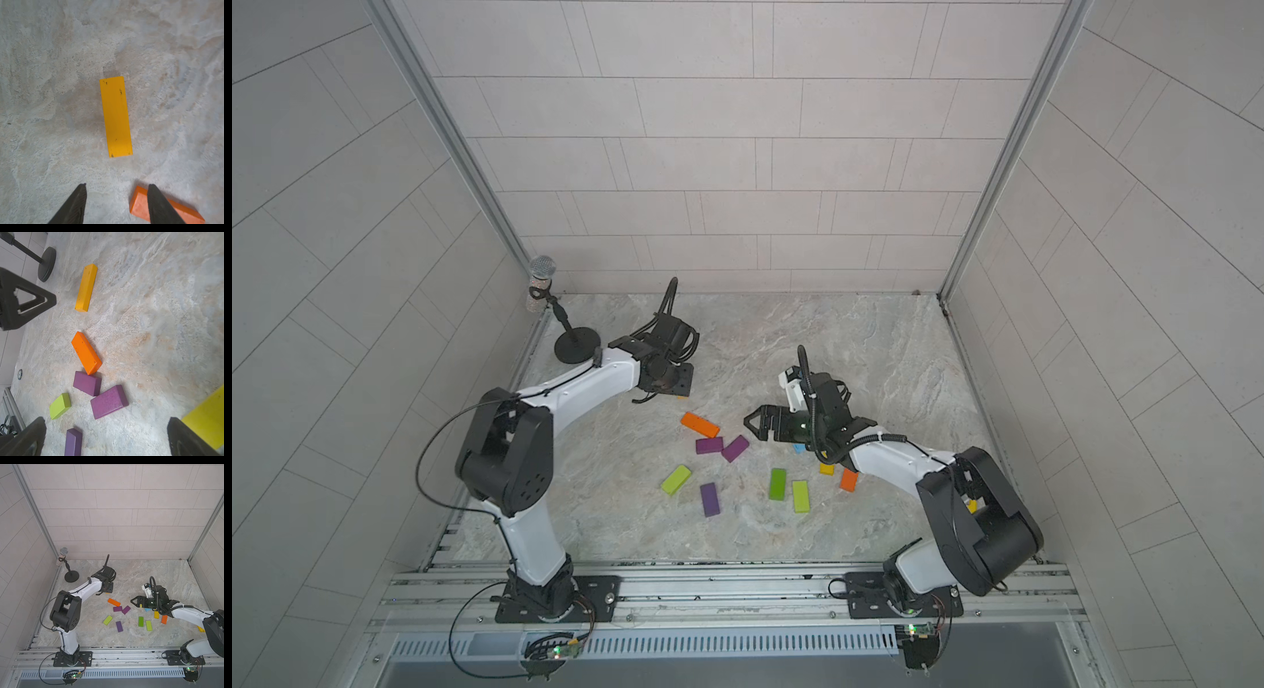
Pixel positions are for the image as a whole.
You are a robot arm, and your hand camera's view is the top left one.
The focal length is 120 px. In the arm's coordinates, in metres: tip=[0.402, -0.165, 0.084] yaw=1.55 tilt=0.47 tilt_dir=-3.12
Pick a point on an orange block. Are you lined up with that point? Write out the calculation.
Orange block: at (138, 202)
Spot straight below the gripper: (118, 158)
Gap right in the image ≈ 0.025 m
Gap up in the image ≈ -0.046 m
Image right, in the arm's axes = (cos(yaw), sin(yaw)) = (cos(1.55), sin(1.55)) = (0.021, 1.000)
Image up, in the arm's axes = (-sin(yaw), cos(yaw)) = (-1.000, 0.021)
Move = gap right × image right + gap up × image up = 0.025 × (0.021, 1.000) + (-0.046) × (-1.000, 0.021) = (0.047, 0.024) m
New position = tip + move = (0.402, -0.165) + (0.047, 0.024) = (0.449, -0.141) m
Distance to move = √(0.047² + 0.024²) = 0.053 m
Lined up (within 0.02 m)? 0.053 ≥ 0.02, so no
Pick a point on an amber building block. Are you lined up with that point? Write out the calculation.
Amber building block: at (115, 116)
Spot straight below the gripper: (118, 158)
Gap right in the image ≈ -0.003 m
Gap up in the image ≈ 0.052 m
Image right, in the arm's axes = (cos(yaw), sin(yaw)) = (cos(1.55), sin(1.55)) = (0.021, 1.000)
Image up, in the arm's axes = (-sin(yaw), cos(yaw)) = (-1.000, 0.021)
Move = gap right × image right + gap up × image up = -0.003 × (0.021, 1.000) + 0.052 × (-1.000, 0.021) = (-0.052, -0.002) m
New position = tip + move = (0.402, -0.165) + (-0.052, -0.002) = (0.350, -0.167) m
Distance to move = √((-0.052)² + (-0.002)²) = 0.052 m
Lined up (within 0.02 m)? 0.052 ≥ 0.02, so no
